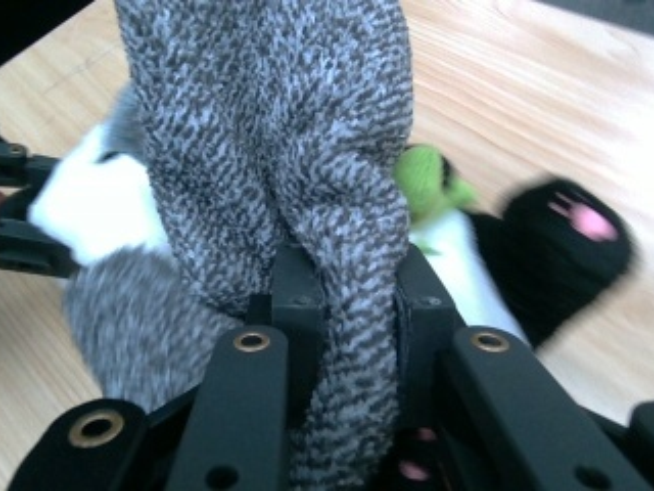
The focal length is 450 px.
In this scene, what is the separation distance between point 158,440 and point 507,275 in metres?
0.127

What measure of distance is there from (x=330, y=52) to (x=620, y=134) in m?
0.259

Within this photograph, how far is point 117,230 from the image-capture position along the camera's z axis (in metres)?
0.154

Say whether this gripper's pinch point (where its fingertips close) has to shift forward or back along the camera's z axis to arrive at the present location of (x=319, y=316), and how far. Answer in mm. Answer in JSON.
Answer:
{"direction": "back", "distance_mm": 35}

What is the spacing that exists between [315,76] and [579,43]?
306 mm

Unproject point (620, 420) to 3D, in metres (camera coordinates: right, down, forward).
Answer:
(0.131, 0.078, 0.203)

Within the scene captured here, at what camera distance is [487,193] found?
0.267 metres

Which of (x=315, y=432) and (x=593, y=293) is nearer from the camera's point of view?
(x=315, y=432)

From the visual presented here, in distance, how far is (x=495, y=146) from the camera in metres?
0.282

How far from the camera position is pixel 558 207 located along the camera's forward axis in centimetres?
14.5

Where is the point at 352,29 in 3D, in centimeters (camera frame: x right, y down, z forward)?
(0.5, -4.3, 8.9)

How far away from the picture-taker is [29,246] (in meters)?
0.173

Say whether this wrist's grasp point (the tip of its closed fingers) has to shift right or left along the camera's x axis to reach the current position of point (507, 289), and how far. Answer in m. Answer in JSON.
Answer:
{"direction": "right", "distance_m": 0.058}

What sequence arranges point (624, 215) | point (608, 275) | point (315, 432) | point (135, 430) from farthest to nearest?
point (624, 215)
point (608, 275)
point (315, 432)
point (135, 430)

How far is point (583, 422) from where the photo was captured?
0.056 m

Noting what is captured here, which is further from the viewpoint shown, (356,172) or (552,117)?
(552,117)

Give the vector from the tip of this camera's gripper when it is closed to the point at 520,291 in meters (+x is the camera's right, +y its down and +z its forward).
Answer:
(0.061, 0.009, 0.039)

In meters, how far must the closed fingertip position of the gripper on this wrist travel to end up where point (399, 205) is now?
0.029

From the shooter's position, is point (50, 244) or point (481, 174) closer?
point (50, 244)

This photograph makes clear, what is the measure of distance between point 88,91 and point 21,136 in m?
0.064

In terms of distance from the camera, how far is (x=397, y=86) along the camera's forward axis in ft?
0.292

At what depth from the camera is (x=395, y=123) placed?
0.294 feet

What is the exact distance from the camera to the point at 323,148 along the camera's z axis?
3.46 inches

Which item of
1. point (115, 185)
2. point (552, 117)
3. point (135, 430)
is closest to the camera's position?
point (135, 430)

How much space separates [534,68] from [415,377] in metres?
0.300

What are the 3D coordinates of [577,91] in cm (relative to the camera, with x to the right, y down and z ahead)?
(16.3, -10.1, 29.5)

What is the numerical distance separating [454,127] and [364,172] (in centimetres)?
22.8
